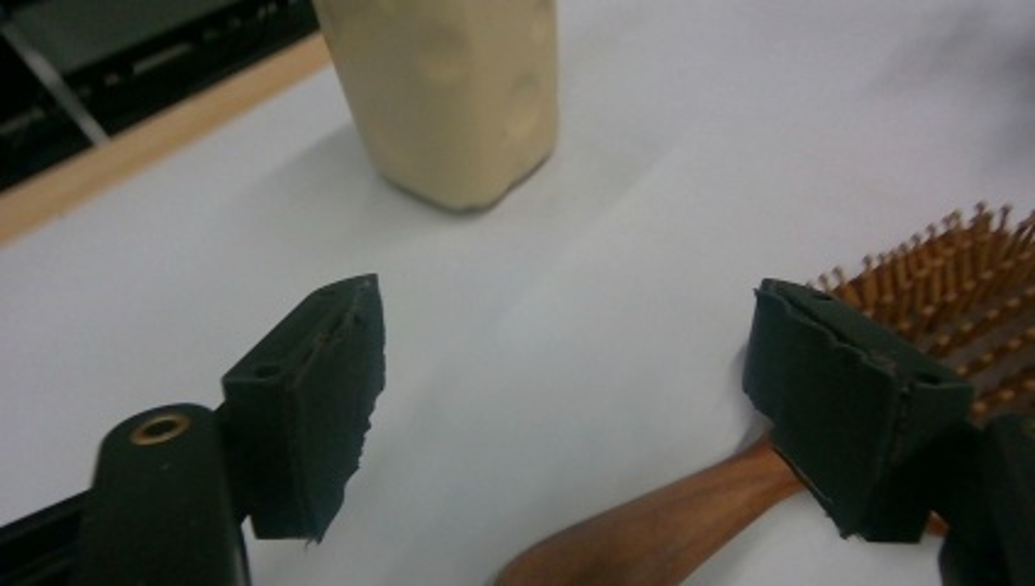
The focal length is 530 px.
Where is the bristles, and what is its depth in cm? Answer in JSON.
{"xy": [953, 282], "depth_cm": 17.9}
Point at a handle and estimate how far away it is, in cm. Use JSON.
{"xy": [660, 523], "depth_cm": 15.0}
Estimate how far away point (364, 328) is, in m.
0.091
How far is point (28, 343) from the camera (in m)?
0.238
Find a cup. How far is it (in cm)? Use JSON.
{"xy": [445, 98], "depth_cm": 21.1}
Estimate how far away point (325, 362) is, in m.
0.076
